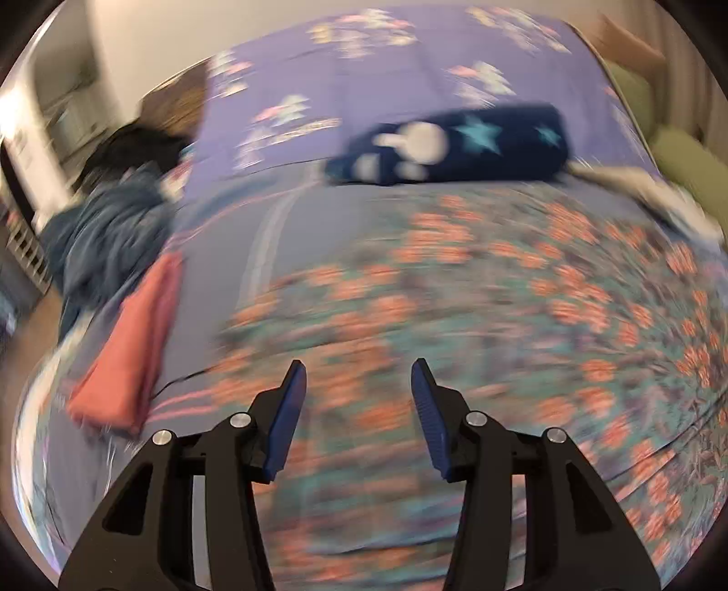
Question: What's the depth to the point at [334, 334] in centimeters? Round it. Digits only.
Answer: 17

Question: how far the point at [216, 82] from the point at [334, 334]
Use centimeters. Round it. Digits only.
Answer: 111

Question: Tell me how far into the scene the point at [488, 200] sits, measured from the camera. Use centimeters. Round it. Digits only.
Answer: 23

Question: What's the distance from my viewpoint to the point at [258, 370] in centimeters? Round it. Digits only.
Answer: 15

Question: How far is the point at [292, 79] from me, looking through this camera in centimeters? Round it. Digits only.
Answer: 67

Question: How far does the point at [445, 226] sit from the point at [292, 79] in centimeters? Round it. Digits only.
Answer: 83

